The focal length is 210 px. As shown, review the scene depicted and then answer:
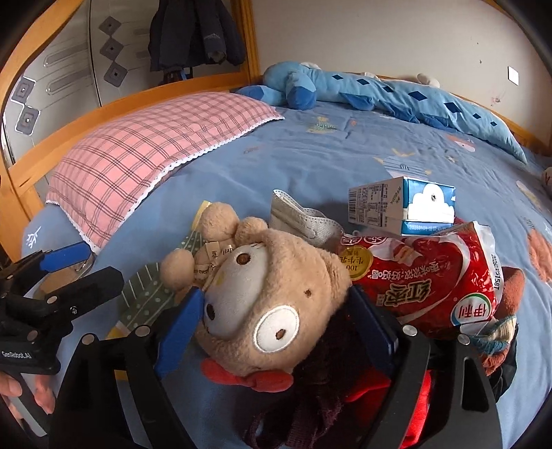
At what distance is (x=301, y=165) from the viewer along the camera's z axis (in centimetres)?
33.4

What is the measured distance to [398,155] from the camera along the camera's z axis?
38.2 centimetres

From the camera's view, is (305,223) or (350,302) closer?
(350,302)

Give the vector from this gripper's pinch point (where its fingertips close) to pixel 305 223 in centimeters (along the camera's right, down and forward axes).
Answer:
(2.3, -4.3, 3.8)

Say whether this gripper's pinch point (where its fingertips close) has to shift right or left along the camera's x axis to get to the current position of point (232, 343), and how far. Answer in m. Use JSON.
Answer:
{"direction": "left", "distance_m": 0.020}

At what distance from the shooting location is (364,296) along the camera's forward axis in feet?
0.302

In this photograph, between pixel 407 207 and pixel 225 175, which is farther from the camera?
pixel 225 175

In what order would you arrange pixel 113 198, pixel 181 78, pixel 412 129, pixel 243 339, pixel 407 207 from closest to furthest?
pixel 243 339
pixel 407 207
pixel 113 198
pixel 412 129
pixel 181 78

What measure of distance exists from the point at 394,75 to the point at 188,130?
1.013 metres

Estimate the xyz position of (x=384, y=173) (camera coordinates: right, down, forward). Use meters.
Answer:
(0.178, -0.095, 0.303)

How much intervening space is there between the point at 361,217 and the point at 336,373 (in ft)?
0.432

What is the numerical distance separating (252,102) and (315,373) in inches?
25.45

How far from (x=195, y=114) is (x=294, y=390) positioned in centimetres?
52.3

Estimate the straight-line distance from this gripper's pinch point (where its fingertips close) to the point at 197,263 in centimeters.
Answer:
6.0

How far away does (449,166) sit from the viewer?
342 millimetres

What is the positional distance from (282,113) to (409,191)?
2.413 ft

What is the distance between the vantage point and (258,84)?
98.9 cm

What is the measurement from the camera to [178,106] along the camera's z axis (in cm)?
41.6

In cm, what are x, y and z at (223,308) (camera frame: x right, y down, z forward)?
(-2.4, 3.6, 9.4)

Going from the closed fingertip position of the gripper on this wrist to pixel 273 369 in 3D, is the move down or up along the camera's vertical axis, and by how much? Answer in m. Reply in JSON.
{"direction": "down", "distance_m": 0.028}

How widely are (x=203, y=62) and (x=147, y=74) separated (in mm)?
587

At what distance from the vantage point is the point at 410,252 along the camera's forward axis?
0.101 m

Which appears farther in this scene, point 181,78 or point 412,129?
point 181,78

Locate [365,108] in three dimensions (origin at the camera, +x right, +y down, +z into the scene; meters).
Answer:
(0.391, -0.531, 0.744)

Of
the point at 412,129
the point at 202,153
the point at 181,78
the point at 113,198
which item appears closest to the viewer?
the point at 113,198

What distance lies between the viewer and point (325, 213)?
23.2 cm

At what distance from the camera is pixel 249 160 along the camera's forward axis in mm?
362
